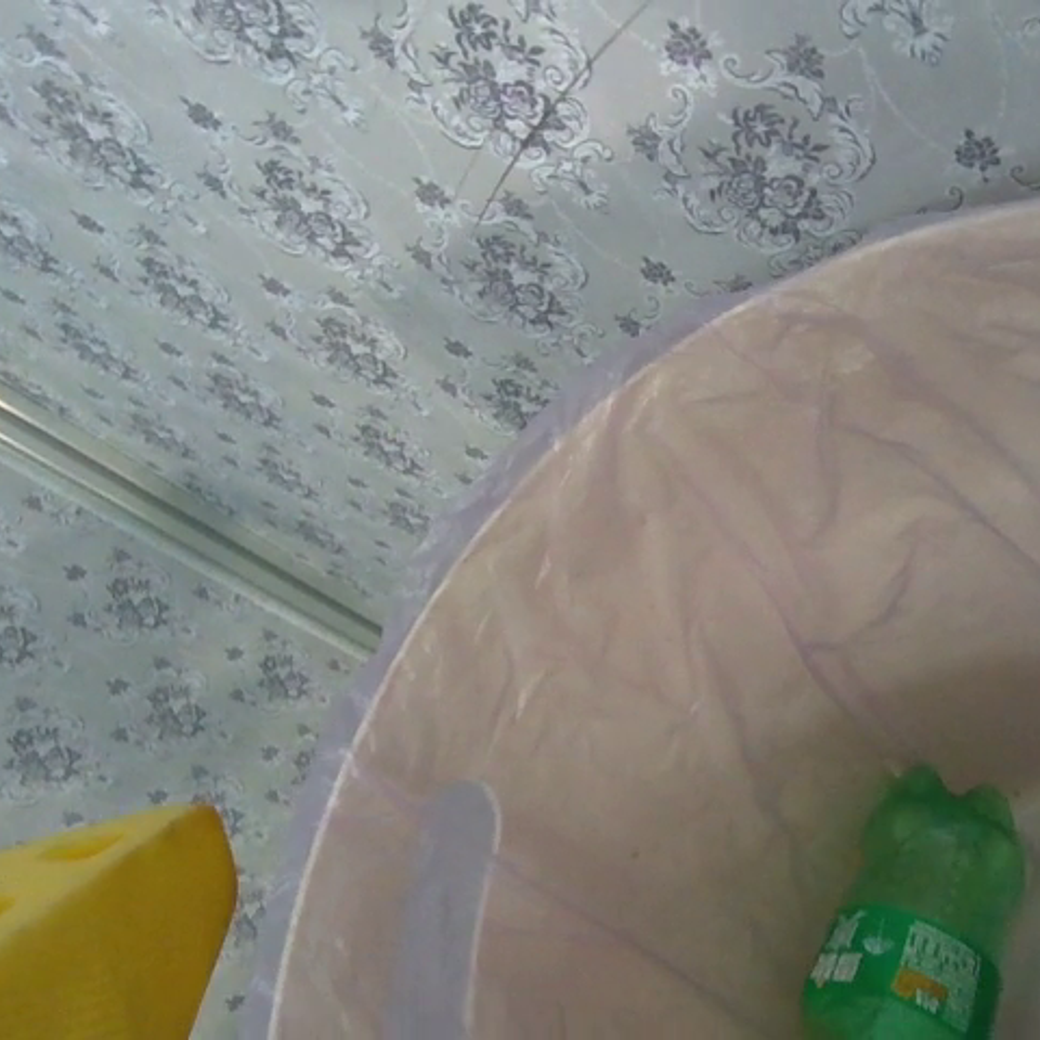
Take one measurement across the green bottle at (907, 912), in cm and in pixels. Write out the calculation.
Physical size ≈ 5.7 cm
Opposite edges: (848, 899), (1006, 934)
Apparent size = sqrt((1006 - 848)^2 + (934 - 899)^2) = 162 px
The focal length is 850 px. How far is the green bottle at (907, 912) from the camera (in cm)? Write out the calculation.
Distance = focal length * physical size / apparent size = 850 * 5.7 / 162 = 29.9 cm
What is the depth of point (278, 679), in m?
0.70
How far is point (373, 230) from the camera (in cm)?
33.0
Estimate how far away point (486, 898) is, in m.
0.23
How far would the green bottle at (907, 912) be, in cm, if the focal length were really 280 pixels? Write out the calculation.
Distance = focal length * physical size / apparent size = 280 * 5.7 / 162 = 9.9 cm
